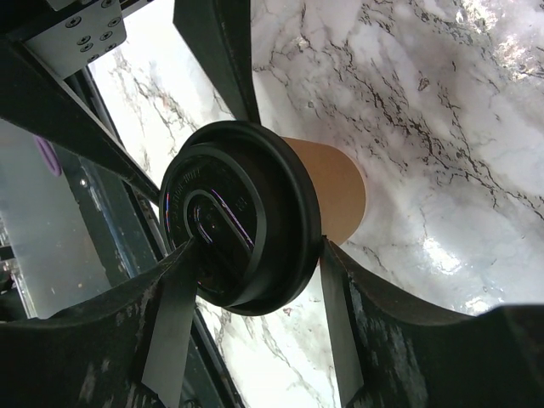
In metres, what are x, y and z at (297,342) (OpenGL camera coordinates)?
(0.018, -0.108, -0.263)

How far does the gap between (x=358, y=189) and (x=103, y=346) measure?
0.16 metres

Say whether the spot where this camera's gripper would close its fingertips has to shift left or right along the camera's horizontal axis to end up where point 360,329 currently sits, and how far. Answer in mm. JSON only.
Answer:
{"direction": "right", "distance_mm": 27}

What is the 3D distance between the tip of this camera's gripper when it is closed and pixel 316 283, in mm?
106

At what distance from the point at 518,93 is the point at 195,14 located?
0.15m

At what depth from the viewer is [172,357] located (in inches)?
4.06

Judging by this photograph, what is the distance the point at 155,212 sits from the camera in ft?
1.17

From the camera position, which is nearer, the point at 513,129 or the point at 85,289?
the point at 513,129

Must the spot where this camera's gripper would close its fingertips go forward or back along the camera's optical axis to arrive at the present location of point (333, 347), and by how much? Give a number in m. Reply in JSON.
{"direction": "back", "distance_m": 0.031}

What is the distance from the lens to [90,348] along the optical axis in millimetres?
59

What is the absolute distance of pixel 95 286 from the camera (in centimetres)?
47.9

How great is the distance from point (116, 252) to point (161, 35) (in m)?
0.26

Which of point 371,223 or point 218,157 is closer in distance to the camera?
point 218,157

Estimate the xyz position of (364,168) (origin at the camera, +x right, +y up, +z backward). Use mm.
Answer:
(55, 23, -205)

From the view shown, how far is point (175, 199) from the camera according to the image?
154mm

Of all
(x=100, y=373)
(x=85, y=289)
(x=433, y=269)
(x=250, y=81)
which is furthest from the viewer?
(x=85, y=289)

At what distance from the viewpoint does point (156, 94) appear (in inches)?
12.65

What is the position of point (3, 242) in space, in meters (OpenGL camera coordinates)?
(-0.620, -0.084, -0.756)

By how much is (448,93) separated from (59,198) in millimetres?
545

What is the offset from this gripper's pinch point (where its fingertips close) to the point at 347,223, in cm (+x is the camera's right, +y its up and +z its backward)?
(4.5, 1.0, -3.1)

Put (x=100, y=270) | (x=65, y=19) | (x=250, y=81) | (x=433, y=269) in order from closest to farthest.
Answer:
(x=65, y=19) → (x=250, y=81) → (x=433, y=269) → (x=100, y=270)

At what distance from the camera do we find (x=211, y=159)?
0.14m

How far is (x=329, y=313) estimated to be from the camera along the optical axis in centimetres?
12.7

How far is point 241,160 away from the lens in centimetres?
12.7

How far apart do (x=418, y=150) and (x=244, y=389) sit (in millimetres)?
265

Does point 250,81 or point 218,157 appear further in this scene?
point 250,81

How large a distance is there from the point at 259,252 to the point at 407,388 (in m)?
0.07
